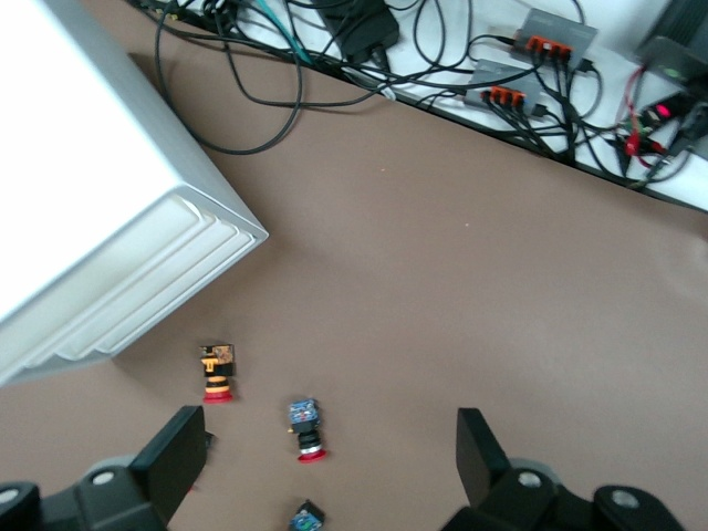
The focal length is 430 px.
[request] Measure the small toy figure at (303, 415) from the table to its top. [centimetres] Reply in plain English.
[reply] In this pose, the height of the small toy figure at (303, 415) is 3.0 centimetres.
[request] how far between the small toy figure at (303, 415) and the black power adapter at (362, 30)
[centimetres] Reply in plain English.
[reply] The estimated distance from the black power adapter at (362, 30) to the small toy figure at (303, 415) is 53.1 centimetres.
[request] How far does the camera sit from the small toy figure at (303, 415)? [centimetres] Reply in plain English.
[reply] The z-distance from the camera to the small toy figure at (303, 415) is 55.7 centimetres.
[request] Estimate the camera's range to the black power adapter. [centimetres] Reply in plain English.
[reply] The camera's distance to the black power adapter comes out to 59.5 centimetres.
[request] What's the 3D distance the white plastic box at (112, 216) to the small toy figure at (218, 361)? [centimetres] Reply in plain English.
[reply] In the real scene, the white plastic box at (112, 216) and the small toy figure at (218, 361) are separated by 29.3 centimetres, point to point.
